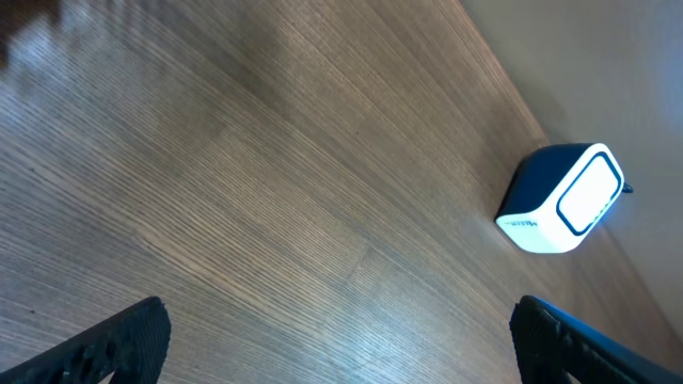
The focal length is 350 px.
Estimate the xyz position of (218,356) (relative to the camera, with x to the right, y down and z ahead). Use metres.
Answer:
(-0.091, 0.121, 0.254)

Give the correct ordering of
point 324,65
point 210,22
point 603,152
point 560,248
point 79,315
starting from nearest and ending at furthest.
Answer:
point 79,315
point 210,22
point 324,65
point 603,152
point 560,248

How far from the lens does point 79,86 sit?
211 millimetres

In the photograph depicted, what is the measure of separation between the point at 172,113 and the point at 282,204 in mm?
103

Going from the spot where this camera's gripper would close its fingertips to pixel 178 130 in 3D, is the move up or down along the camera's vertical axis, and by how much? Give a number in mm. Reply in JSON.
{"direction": "up", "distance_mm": 77}

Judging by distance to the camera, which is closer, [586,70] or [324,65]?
[324,65]

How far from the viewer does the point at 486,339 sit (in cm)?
41.1

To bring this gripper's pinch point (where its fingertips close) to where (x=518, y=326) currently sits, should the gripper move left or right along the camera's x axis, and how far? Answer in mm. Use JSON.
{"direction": "right", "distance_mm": 48}

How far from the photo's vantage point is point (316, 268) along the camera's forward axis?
295 millimetres

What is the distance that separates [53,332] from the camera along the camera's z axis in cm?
20.6

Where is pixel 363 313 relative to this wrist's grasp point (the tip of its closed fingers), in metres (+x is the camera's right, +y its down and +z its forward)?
(0.021, 0.077, 0.225)

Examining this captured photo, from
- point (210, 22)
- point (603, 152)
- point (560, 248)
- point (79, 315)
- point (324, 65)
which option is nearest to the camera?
point (79, 315)

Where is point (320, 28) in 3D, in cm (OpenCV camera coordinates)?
(-1.8, -14.2, 29.6)

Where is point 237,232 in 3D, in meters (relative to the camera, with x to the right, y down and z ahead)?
(-0.079, 0.029, 0.261)

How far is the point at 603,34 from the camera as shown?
338 mm

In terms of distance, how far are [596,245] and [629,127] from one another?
0.227 m

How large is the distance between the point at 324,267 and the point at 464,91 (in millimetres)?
252

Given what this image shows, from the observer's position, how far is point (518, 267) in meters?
0.443

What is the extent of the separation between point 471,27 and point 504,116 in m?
0.114

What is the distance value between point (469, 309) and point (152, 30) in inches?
15.80

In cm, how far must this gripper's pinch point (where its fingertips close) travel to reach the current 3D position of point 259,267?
18.7

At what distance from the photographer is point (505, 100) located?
0.427m

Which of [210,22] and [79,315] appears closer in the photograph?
[79,315]

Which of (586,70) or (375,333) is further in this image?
(586,70)

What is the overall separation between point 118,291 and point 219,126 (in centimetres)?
12.9

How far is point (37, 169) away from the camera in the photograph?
20.2 cm

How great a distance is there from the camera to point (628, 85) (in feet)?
1.201
